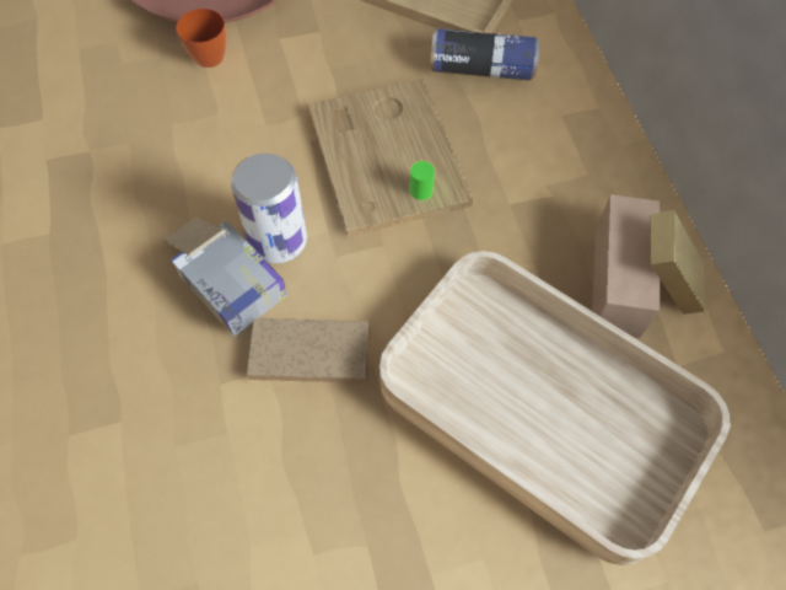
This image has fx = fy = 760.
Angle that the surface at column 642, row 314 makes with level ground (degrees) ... 88 degrees
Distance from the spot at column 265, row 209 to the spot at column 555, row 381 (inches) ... 13.6 inches
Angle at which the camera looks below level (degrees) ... 63 degrees
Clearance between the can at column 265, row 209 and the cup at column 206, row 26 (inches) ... 9.5 inches
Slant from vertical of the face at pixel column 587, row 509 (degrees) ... 90 degrees
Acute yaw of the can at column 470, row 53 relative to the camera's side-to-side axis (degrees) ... 7 degrees
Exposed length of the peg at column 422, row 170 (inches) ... 1.5 inches
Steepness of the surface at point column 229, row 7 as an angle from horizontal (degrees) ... 0 degrees
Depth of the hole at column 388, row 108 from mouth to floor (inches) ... 0.2 inches
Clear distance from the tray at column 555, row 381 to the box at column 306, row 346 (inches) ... 0.6 inches
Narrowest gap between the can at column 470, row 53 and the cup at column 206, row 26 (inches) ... 10.3 inches
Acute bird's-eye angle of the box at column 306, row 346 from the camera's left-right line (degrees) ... 2 degrees
